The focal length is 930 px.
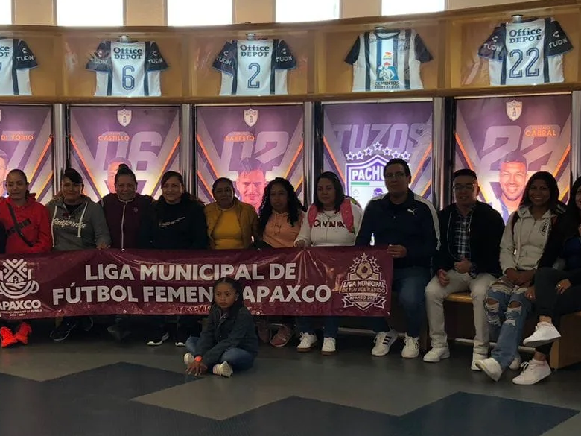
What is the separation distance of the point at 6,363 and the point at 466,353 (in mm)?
3882

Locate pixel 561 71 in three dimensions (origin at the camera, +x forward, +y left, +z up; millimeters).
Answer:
(8312, -2347, 1266)

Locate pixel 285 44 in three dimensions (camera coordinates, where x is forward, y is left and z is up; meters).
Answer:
(9.60, 0.05, 1.77)

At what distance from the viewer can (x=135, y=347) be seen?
319 inches

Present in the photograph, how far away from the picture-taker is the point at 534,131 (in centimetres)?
844

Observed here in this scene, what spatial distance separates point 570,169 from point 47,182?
514cm

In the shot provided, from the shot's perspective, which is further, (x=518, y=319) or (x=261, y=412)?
(x=518, y=319)

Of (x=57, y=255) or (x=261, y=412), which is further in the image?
(x=57, y=255)

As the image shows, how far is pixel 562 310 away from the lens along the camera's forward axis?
706 cm

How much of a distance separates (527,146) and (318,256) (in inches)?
84.6

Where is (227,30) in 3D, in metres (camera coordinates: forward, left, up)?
(9.64, 0.65, 1.92)

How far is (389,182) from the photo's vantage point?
807 cm

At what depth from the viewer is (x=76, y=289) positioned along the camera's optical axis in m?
8.23

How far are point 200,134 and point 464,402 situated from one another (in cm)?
451

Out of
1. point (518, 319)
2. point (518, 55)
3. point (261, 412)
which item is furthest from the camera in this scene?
point (518, 55)

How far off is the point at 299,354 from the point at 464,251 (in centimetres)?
166

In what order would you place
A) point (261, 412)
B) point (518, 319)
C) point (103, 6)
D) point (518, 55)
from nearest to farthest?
point (261, 412), point (518, 319), point (518, 55), point (103, 6)

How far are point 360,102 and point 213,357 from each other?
3351 millimetres

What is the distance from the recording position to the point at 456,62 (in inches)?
350

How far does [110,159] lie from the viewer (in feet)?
32.0

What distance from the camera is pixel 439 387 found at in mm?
6831

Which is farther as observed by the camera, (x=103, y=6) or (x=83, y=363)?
(x=103, y=6)

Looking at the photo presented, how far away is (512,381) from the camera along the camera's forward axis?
7048 millimetres
